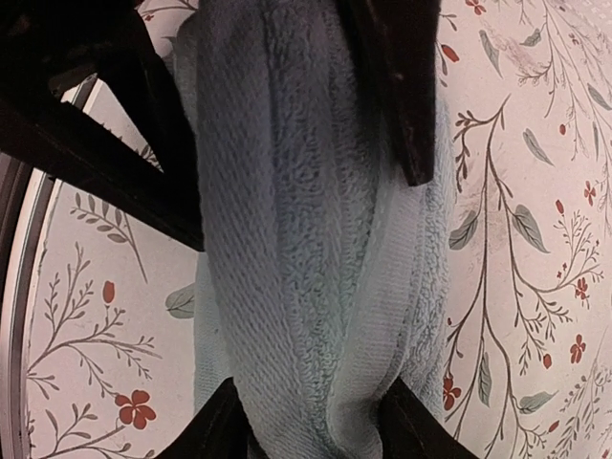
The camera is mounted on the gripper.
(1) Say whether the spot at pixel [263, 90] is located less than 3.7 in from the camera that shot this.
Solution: yes
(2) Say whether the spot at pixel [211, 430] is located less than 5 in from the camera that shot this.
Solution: yes
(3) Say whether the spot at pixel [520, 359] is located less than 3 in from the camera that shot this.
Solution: no
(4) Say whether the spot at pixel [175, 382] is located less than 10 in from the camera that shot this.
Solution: yes
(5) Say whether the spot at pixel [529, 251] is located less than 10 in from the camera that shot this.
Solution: yes
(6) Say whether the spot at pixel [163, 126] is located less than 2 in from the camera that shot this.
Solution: no
